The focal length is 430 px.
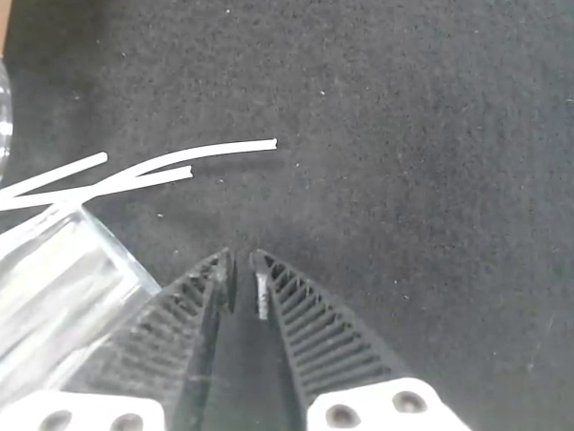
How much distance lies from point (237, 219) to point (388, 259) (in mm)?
61

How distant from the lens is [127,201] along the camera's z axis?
154 mm

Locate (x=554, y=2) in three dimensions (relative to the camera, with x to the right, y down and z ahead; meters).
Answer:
(0.122, -0.097, 0.199)

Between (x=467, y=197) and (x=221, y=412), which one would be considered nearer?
(x=221, y=412)

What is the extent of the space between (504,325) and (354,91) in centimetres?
11.2

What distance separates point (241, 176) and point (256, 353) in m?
0.063

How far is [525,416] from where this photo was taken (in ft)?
0.576

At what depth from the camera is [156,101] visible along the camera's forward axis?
0.158 m

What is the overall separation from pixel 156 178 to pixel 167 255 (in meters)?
0.028

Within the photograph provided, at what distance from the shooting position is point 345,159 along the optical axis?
0.172m

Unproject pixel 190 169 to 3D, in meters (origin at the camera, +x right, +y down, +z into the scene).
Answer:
(-0.036, -0.017, 0.159)

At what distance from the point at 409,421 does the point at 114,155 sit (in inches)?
4.99

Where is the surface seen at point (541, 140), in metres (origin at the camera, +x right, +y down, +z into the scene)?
(0.108, -0.032, 0.187)

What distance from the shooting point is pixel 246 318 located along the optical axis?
146mm

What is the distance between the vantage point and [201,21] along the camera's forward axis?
0.544 feet

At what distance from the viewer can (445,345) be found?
0.563 ft

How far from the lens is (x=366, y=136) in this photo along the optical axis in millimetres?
174

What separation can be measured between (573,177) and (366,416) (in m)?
0.165

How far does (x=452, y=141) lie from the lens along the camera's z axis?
0.599ft
